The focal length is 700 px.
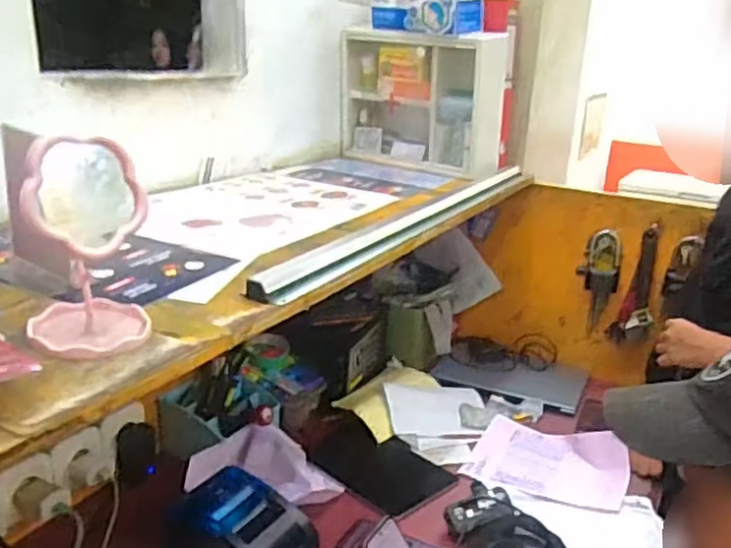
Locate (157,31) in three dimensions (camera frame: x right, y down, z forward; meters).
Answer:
(-0.336, -0.393, 1.202)

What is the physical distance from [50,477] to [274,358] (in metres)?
0.47

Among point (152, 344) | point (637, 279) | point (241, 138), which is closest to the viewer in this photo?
point (152, 344)

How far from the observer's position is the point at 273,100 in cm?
140.3

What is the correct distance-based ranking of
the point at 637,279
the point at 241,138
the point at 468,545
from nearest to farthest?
the point at 468,545, the point at 241,138, the point at 637,279

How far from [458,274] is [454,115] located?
0.36 meters

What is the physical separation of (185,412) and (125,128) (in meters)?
0.46

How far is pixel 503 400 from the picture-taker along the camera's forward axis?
4.633 ft

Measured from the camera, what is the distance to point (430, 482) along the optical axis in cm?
120.0

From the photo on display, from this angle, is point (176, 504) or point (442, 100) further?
point (442, 100)

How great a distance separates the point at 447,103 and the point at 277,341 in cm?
59.8

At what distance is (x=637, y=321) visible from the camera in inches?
58.30

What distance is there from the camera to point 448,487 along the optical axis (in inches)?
46.26

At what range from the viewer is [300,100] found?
1.48 metres

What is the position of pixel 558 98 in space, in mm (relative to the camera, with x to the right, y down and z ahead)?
(453, -409, 1645)

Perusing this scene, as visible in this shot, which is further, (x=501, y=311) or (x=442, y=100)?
(x=501, y=311)

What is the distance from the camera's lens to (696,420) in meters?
0.54

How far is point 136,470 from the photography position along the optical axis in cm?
105.9

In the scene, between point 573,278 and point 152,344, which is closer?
point 152,344

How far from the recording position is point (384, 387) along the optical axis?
137.2 centimetres

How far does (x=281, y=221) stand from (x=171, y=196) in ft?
0.74

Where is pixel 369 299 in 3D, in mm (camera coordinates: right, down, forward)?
(10, 55, 1487)

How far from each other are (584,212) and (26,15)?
3.522ft
